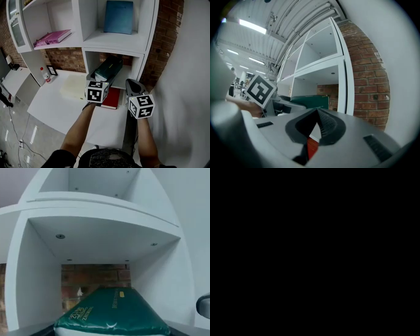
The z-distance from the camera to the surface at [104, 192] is 422 mm.
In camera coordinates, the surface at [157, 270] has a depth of 213 mm.
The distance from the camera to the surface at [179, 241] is 161 mm.
